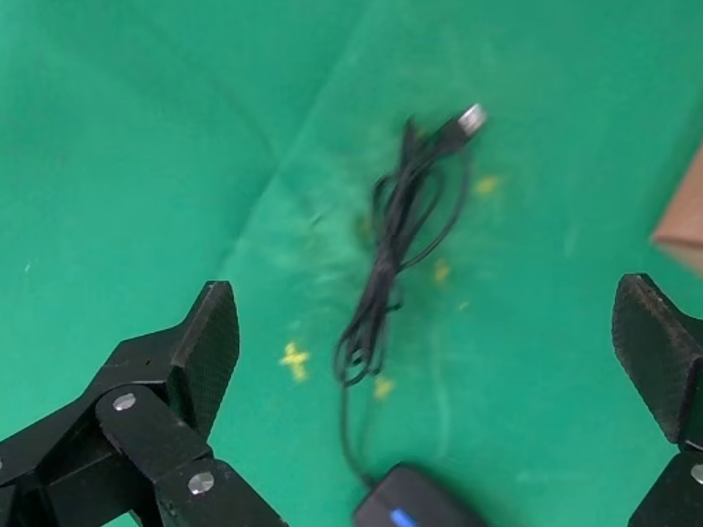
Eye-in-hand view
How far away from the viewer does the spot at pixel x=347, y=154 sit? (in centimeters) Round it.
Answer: 33 cm
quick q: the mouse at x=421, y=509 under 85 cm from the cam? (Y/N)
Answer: Y
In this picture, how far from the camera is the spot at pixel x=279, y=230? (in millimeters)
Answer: 327 mm
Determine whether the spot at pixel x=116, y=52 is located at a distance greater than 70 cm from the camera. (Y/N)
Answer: N
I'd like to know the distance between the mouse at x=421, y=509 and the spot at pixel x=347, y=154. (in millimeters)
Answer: 219 mm
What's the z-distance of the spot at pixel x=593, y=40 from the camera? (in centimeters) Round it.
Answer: 36 cm
